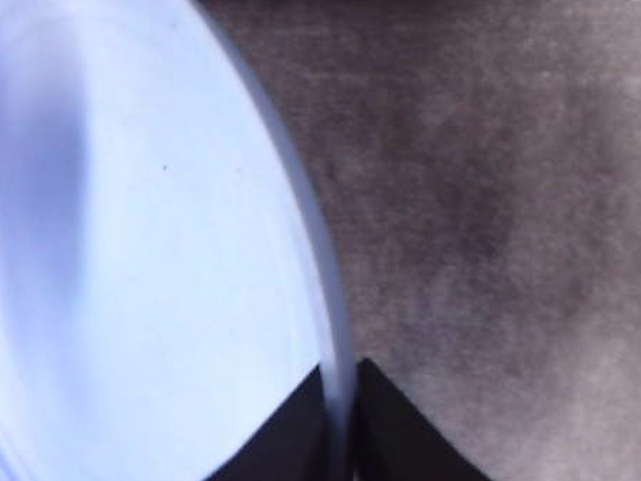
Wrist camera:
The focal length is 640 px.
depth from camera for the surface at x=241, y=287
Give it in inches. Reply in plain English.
The distance between the lens and the surface at x=241, y=287 is 5.5 inches.
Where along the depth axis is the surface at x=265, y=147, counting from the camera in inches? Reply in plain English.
From where the picture was taken, the surface at x=265, y=147 is about 3.7 inches away.
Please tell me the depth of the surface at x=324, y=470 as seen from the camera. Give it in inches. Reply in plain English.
The camera is separated from the surface at x=324, y=470 by 3.7 inches.
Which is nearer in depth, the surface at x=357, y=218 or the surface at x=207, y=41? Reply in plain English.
Out of the surface at x=357, y=218 and the surface at x=207, y=41, closest to the camera is the surface at x=207, y=41.
